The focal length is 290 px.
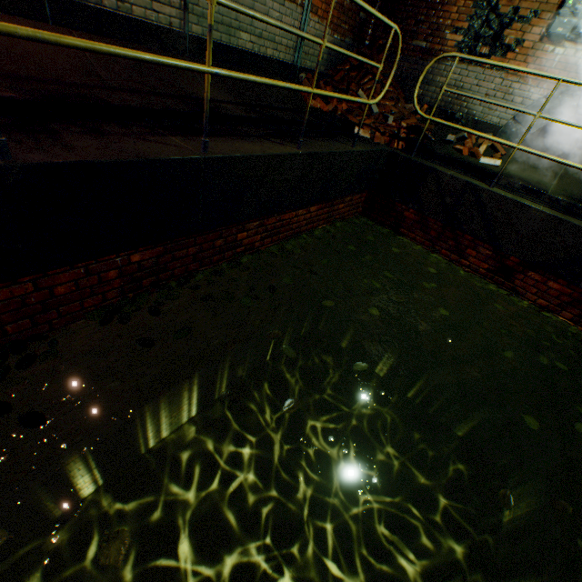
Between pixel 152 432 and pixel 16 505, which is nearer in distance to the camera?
pixel 16 505

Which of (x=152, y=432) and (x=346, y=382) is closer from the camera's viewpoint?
(x=152, y=432)

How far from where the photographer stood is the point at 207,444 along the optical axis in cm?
495

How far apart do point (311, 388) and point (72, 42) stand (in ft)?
20.7

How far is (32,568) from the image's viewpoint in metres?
3.39

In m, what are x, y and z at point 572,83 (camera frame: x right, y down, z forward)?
(3.25, -2.40, 3.36)

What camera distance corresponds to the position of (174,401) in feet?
13.8

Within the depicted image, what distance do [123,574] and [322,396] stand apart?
4161 mm

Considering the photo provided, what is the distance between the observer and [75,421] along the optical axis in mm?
2949

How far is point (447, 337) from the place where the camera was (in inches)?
209

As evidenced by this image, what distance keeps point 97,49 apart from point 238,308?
9.93 ft

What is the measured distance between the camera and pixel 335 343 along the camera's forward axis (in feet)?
23.1

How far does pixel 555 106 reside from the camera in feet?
15.9

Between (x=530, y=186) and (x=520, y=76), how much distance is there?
90.5 inches

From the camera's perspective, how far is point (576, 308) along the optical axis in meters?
4.00

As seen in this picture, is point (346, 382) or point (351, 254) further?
point (346, 382)

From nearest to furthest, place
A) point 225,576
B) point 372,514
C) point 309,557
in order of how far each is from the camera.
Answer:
point 225,576, point 309,557, point 372,514

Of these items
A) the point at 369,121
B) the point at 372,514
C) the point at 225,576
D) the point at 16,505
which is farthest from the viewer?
the point at 369,121

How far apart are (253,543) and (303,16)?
846 cm

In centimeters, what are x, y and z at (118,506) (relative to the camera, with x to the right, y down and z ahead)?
(-237, 296, 401)

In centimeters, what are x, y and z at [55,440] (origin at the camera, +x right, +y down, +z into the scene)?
(-233, 148, 288)

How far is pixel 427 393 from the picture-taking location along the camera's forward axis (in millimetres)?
5980

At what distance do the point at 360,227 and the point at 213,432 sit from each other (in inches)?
181
